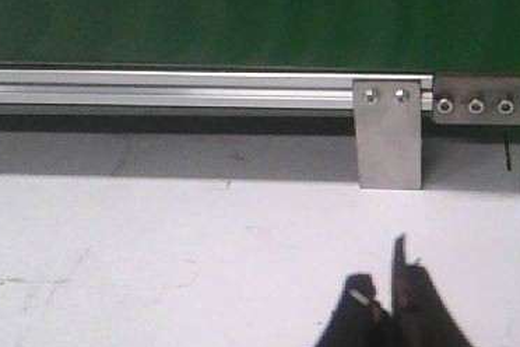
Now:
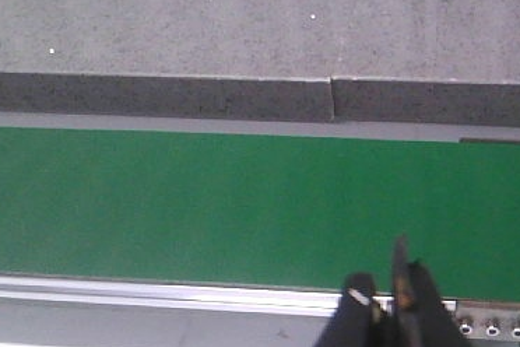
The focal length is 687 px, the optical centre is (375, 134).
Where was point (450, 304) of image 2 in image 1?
[428, 82]
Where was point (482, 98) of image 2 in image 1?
out of view
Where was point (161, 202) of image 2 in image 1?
[93, 7]
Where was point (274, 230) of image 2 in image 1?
[223, 25]
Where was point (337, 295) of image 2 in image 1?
[294, 75]
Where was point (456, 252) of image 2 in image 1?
[433, 37]
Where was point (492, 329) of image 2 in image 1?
[476, 104]
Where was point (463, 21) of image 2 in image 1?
out of view
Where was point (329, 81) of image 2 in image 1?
out of view
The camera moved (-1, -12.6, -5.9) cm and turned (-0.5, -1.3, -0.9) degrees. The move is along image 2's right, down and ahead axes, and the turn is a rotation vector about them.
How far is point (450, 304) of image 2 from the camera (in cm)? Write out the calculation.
Match in image 1: (428, 82)
Lens distortion: small
Without the rotation = (428, 82) rotated by (0.5, 1.3, 0.9) degrees = (445, 77)
Shift in y = 77 - 304 = -227 px
Pixels from centre = 77 - 134 = -57 px
Depth = (focal length * move down - pixels from centre * move ahead) / shift = (687 * (-12.6) - (-57) * (-5.9)) / (-227) = (-8656.2 - 336.3) / (-227) = -8992.5 / (-227) = 39.6 cm
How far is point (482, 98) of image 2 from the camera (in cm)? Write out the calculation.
Match in image 1: out of view, so can't triangulate
Depth: about 53.9 cm
